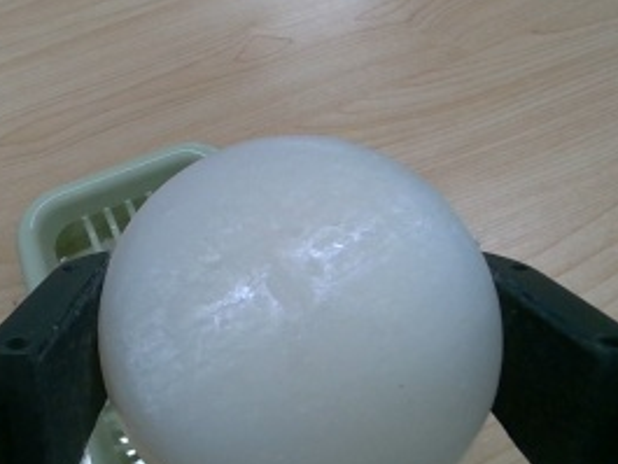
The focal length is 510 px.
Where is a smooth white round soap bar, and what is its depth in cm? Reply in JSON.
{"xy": [299, 320], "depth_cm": 6.8}
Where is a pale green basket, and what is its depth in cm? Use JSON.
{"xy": [75, 220], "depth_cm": 19.2}
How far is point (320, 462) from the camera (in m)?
0.066
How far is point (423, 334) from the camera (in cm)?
6.9
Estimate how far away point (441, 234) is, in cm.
7.5
